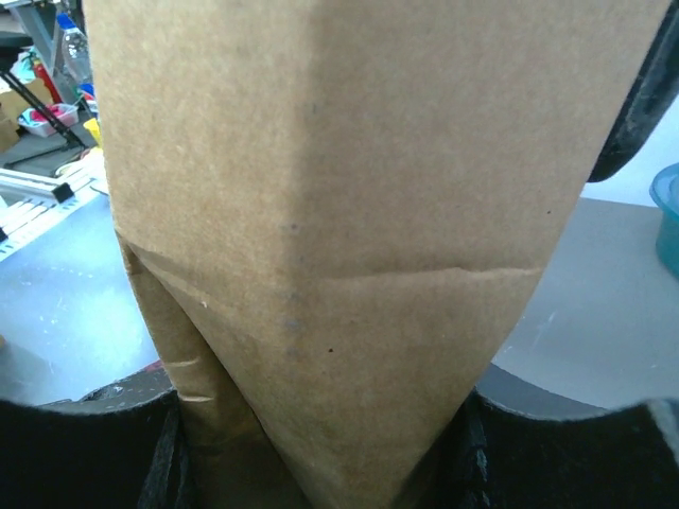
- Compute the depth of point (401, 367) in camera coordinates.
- approximately 2.5 inches
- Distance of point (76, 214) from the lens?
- approximately 25.2 inches
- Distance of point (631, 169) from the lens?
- approximately 21.4 inches
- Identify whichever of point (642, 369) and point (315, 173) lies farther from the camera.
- point (642, 369)
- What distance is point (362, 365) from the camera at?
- approximately 2.4 inches
